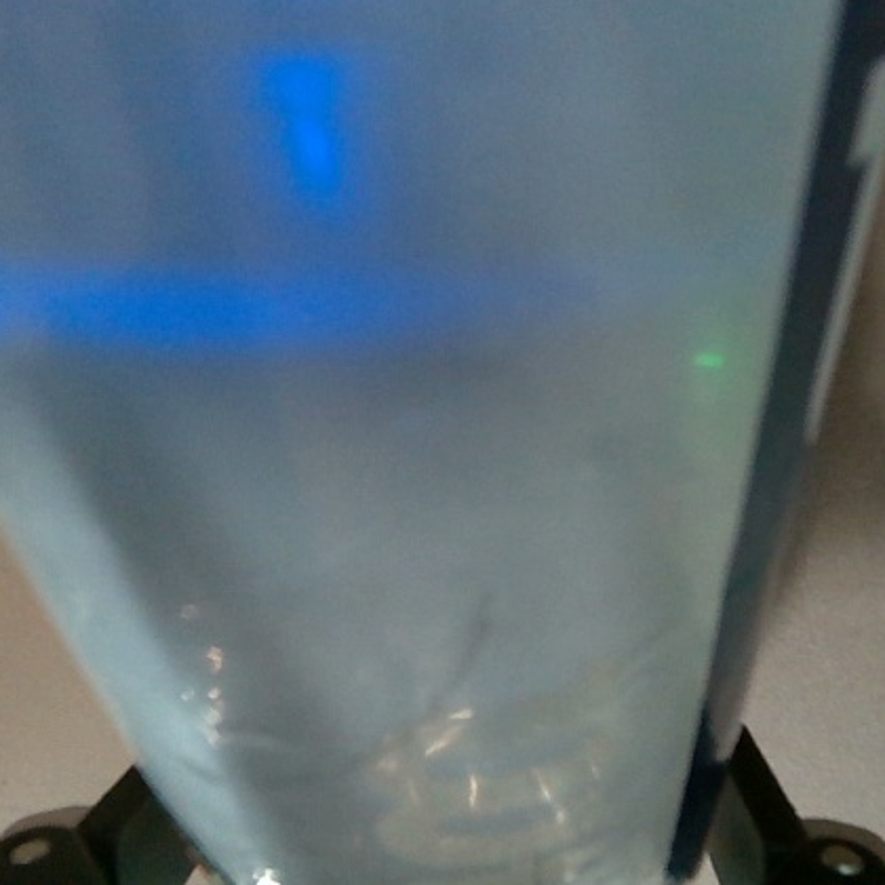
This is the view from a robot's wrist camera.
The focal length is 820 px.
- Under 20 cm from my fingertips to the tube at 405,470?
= Yes
